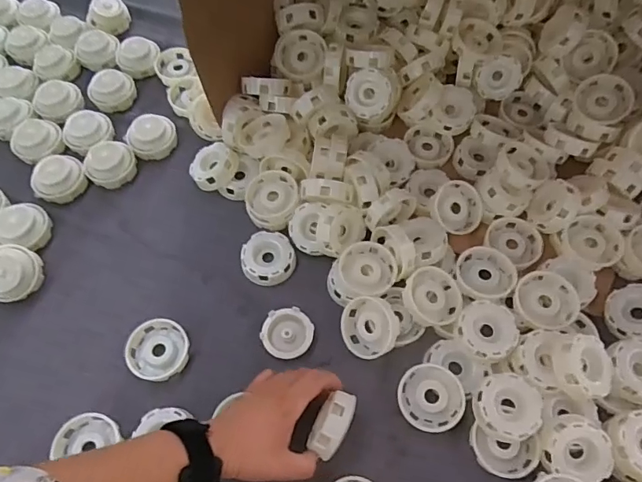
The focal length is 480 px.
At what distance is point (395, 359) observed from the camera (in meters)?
0.527

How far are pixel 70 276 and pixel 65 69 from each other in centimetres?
40.2

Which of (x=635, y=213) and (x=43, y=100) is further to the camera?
(x=43, y=100)

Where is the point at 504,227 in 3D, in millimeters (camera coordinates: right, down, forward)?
(233, -17, 604)

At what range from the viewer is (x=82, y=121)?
2.242 ft

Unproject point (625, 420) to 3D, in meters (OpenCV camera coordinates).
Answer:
(0.297, 0.176, 0.466)

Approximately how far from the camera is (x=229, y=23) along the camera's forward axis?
22.75 inches

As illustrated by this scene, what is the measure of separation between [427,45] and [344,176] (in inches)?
8.39

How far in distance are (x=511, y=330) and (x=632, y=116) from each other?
33.5 cm

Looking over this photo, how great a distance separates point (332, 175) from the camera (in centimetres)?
59.6

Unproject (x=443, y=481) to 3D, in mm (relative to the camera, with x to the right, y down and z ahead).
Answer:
(122, 239, 475)

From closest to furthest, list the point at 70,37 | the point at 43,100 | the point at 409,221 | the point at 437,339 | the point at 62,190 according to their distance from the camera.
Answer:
the point at 437,339 < the point at 409,221 < the point at 62,190 < the point at 43,100 < the point at 70,37

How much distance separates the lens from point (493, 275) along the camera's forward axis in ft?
1.795

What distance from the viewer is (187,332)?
0.554 m

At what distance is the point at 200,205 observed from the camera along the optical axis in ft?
2.112

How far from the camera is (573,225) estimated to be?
57.6 cm

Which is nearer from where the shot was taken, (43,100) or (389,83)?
(389,83)

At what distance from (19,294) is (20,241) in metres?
0.075

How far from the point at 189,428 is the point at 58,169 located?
448 millimetres

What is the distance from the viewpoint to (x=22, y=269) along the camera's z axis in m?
0.586

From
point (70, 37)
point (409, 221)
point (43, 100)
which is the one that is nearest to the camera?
point (409, 221)

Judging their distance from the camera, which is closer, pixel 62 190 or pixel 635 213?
pixel 635 213

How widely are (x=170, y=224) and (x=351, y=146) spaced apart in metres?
0.264
